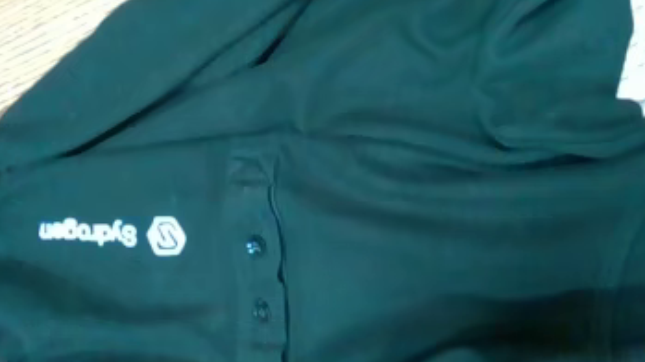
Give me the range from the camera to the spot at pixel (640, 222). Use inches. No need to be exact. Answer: 11 in
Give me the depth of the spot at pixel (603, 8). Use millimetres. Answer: 284 mm
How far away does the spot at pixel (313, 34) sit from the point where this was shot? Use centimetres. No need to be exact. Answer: 32 cm
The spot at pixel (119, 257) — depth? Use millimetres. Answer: 341 mm
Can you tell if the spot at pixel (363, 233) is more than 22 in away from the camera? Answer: no
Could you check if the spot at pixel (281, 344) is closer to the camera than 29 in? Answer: yes
